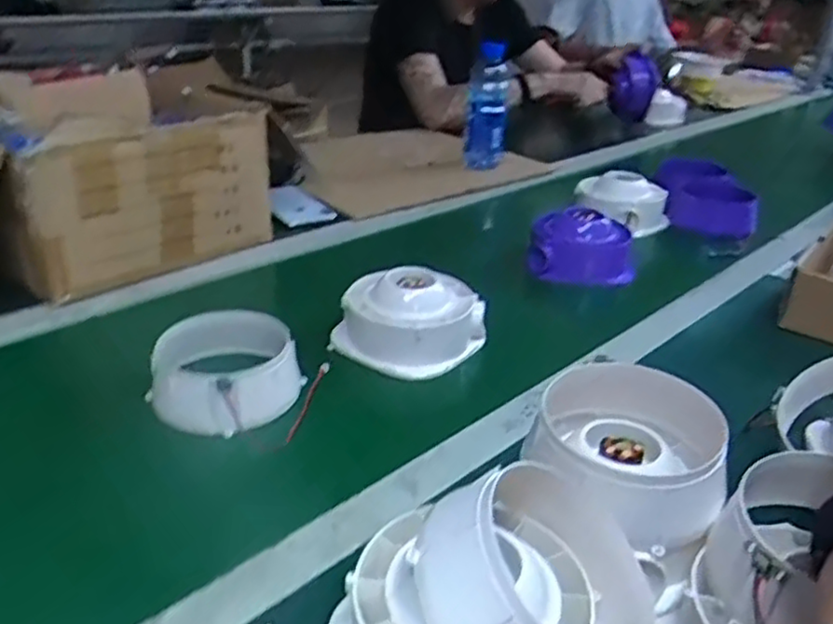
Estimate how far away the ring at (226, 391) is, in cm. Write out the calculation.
Edge pixels: (151, 377), (306, 378)
True span ~ 13.5 cm
Apparent span = sqrt((306 - 151)**2 + (378 - 377)**2) = 155 px
Focal length ~ 700 px
Distance = focal length * true span / apparent span = 700 * 13.5 / 155 = 61.0 cm
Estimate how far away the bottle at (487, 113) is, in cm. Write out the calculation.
Edge pixels: (494, 41), (481, 170)
True span ~ 22.9 cm
Apparent span = sqrt((494 - 481)**2 + (170 - 41)**2) = 130 px
Distance = focal length * true span / apparent span = 700 * 22.9 / 130 = 123.3 cm
